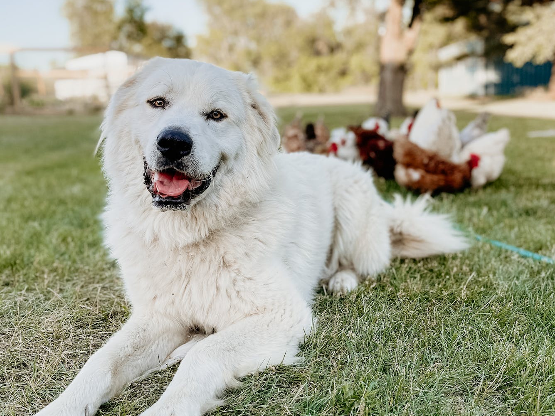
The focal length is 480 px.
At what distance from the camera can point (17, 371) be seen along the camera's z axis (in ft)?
7.11

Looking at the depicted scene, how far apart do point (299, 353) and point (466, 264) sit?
167 centimetres

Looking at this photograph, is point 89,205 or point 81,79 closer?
point 89,205

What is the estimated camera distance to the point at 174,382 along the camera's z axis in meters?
1.87

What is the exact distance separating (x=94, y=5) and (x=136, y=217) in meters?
35.0

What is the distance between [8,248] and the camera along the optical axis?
3702mm

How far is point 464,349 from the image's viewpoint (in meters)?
2.26

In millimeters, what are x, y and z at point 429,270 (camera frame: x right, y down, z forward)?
(1055, 432, 3339)

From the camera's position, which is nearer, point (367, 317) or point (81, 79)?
point (367, 317)

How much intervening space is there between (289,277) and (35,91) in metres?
25.6

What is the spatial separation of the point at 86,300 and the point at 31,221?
210 centimetres

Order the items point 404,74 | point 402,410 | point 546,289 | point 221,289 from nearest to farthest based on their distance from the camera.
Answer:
point 402,410 → point 221,289 → point 546,289 → point 404,74

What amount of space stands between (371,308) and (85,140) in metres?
12.3

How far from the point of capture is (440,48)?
1606 inches

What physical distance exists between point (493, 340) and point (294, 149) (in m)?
4.35

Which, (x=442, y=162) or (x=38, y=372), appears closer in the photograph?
(x=38, y=372)

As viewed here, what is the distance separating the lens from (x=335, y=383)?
1.99 metres

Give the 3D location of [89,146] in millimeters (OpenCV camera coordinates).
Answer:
(-4720, -1542, 11763)

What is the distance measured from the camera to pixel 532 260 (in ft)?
11.1

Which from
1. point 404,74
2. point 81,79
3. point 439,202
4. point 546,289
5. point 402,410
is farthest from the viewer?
point 81,79

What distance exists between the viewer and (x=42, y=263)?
136 inches

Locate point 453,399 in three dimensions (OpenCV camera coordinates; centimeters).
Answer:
(71, 77, 194)

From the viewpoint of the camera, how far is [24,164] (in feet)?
28.4
